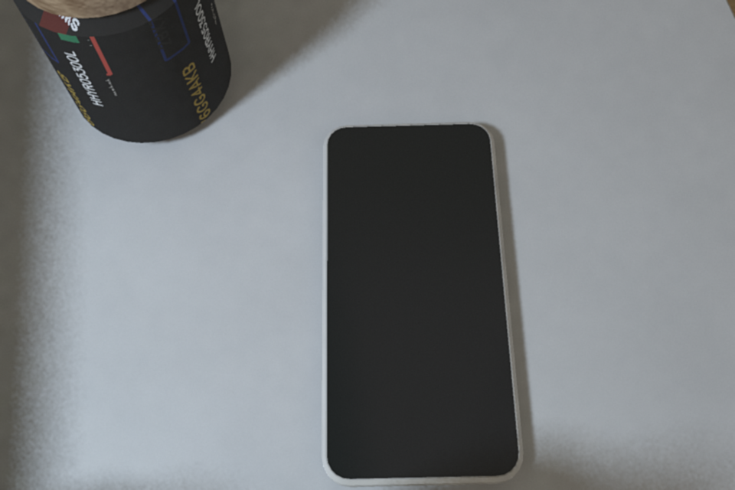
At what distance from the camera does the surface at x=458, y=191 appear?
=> 36.4 cm.
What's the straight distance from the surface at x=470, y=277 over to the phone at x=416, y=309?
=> 2.7 cm.
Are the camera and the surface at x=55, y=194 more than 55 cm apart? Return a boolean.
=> False
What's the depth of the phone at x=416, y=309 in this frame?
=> 34.2 cm.
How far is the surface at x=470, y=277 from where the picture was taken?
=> 34.7 cm.
